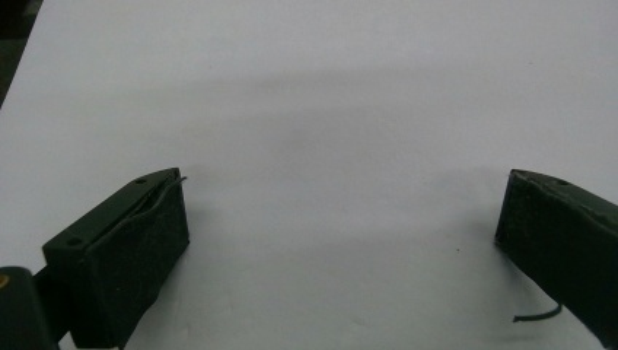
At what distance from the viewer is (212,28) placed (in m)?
0.184

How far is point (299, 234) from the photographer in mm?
133

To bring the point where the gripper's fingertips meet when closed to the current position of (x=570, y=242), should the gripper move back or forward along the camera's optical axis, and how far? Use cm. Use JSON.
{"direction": "back", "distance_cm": 3.9}

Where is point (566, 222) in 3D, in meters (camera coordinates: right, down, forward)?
(0.062, 0.011, 0.075)

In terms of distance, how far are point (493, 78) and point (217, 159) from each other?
14.4cm

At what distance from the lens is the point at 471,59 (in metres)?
0.166

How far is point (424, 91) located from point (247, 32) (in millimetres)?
104

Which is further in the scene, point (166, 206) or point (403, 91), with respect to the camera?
point (403, 91)

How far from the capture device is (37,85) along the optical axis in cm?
17.4

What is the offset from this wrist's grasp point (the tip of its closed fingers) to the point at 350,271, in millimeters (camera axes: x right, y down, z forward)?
(7, 31, 12)

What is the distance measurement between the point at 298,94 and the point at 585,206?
123mm

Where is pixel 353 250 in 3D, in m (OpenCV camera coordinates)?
(0.018, 0.030, 0.129)

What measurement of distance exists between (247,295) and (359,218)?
55 millimetres

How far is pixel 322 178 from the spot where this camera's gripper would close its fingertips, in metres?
0.030

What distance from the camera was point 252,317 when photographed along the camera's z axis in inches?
4.72

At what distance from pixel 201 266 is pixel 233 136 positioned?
2.55 inches

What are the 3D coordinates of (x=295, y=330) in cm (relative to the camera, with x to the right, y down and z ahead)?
(-0.5, 5.8, 11.7)

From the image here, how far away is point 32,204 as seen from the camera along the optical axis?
0.474 ft

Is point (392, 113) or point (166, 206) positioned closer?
point (166, 206)

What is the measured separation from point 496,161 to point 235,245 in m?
0.121

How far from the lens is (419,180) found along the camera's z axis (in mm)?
140

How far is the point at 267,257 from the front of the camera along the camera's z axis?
5.10 inches

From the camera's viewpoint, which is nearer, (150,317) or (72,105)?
(150,317)

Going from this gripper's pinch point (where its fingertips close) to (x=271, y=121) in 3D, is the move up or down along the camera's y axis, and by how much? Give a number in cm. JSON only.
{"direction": "up", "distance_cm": 3.4}

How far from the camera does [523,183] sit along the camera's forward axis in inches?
3.43
